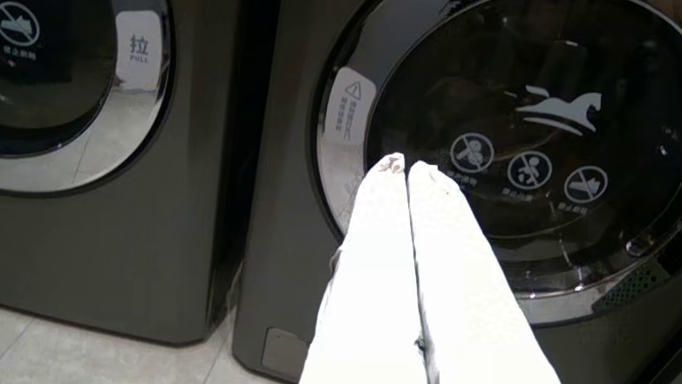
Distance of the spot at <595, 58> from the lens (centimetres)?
In this image, the depth of the spot at <595, 58> is roughly 62.6 centimetres.
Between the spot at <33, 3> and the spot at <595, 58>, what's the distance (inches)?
The actual distance between the spot at <33, 3> and the spot at <595, 58> is close to 25.8 inches.
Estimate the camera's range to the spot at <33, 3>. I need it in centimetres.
From the lens, the spot at <33, 3> is about 70.2 centimetres away.
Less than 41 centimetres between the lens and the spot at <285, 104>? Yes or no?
No.
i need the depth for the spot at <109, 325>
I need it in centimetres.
The z-distance from the camera to the spot at <109, 325> is 102.3 centimetres.
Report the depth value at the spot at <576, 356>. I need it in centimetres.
Relative to the camera, the spot at <576, 356> sits at a depth of 87.0 centimetres.
